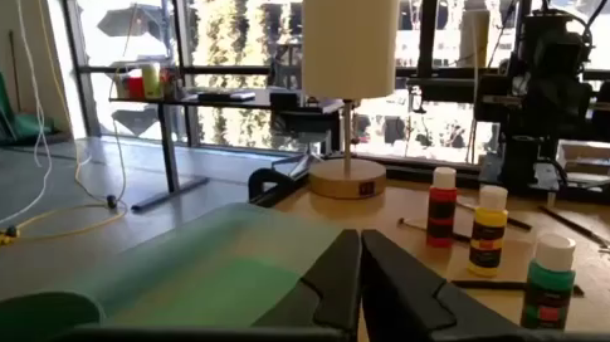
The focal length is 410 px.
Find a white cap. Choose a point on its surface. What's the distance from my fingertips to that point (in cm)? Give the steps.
Where the fingertips would meet: at (357, 247), depth ≈ 11.0 cm
White cap: at (555, 245), depth ≈ 31.9 cm
Forward = object depth - fingertip depth = 31.9 - 11.0 = 20.9 cm
Right of the fingertips ≈ 17.6 cm
Down from the fingertips ≈ 3.6 cm
Total distance = sqrt(forward^2 + right^2 + down^2) = sqrt(20.9^2 + 17.6^2 + 3.6^2) = 27.6 cm
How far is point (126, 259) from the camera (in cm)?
40.5
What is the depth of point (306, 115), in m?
2.242
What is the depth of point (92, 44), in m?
4.434
